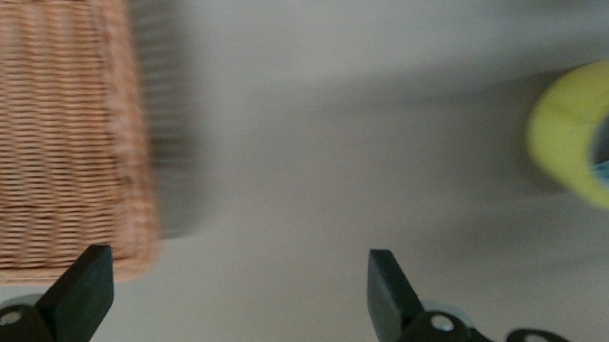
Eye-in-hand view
Does the TCP fall short of the tape after 100 mm along its heading? Answer: yes
Should the gripper go up or down in the onboard camera view so it's aimed squarely at the tape? Answer: I'd say up.
